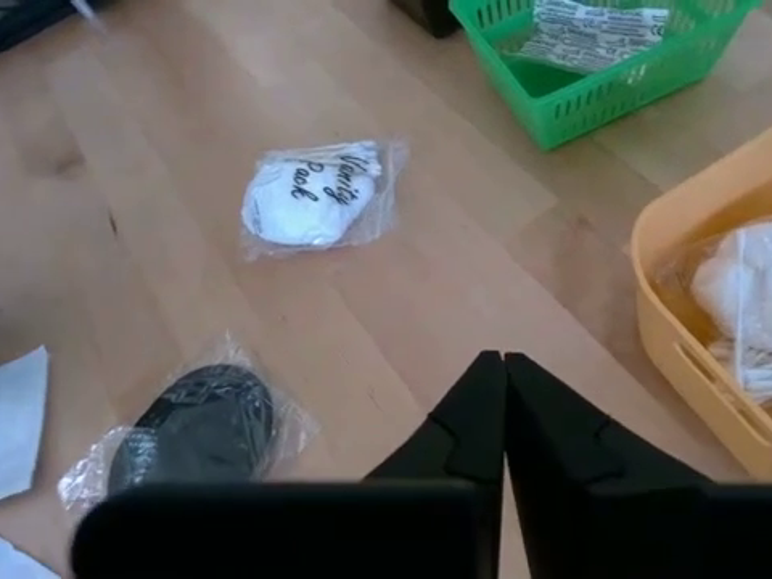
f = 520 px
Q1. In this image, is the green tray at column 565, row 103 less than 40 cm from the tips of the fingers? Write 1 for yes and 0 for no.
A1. 1

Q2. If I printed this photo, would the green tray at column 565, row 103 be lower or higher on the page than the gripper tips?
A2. higher

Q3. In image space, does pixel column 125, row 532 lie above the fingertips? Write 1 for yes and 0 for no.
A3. 0

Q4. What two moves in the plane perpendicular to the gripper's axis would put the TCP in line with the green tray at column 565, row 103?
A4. right by 5.0 cm and up by 5.0 cm

